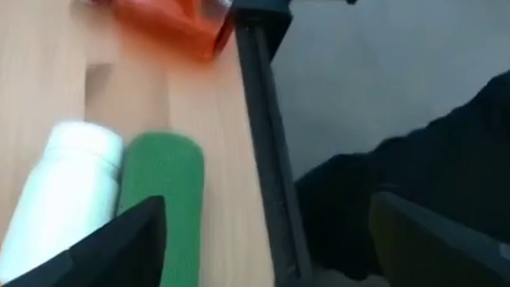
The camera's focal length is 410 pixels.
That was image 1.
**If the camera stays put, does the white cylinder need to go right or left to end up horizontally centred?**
right

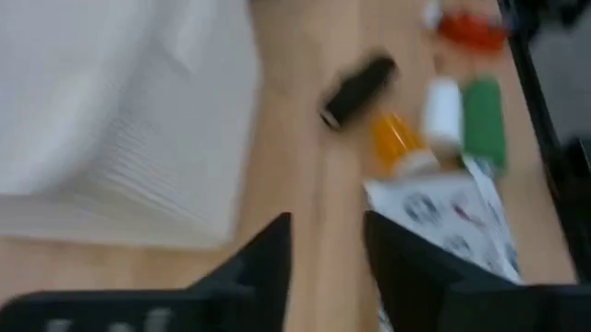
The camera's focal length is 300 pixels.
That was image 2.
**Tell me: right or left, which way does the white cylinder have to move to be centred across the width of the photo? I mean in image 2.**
left

